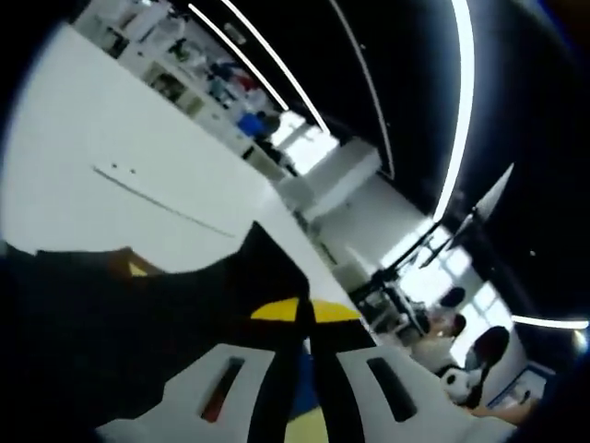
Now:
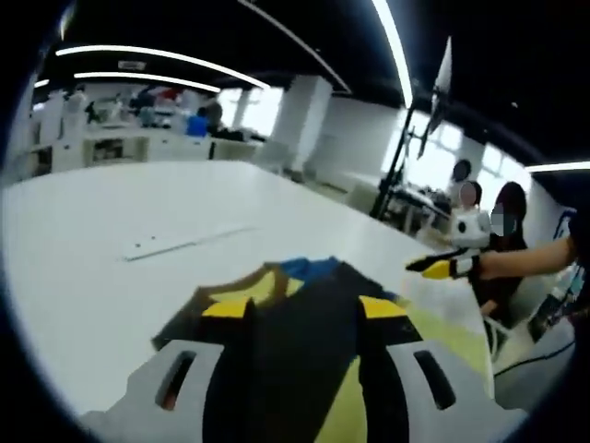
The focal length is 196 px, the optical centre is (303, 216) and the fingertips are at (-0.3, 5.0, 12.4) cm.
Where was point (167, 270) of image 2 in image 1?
[115, 208]
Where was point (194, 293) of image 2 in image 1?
[119, 250]
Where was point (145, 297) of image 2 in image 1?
[74, 212]
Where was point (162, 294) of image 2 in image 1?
[90, 224]
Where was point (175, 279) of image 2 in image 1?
[115, 222]
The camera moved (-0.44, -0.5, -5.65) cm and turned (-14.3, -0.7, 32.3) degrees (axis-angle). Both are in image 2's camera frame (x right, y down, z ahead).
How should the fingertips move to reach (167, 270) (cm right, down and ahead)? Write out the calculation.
In image 1: (115, 208)
Lens distortion: too large to triangulate
Estimated depth ≈ 21.0 cm
Right of the camera ≈ -18.3 cm
Down from the camera ≈ 7.3 cm
Offset = (right, down, depth) - fingertips = (-18.3, 7.3, 21.0) - (-0.3, 5.0, 12.4) = (-18.0, 2.3, 8.6) cm
Between the fingers? no
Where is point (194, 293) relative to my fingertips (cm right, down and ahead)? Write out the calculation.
In image 1: (119, 250)
Lens distortion: too large to triangulate
Estimated depth ≈ 19.4 cm
Right of the camera ≈ -12.8 cm
Down from the camera ≈ 9.1 cm
Offset = (right, down, depth) - fingertips = (-12.8, 9.1, 19.4) - (-0.3, 5.0, 12.4) = (-12.5, 4.1, 7.0) cm
Between the fingers? no
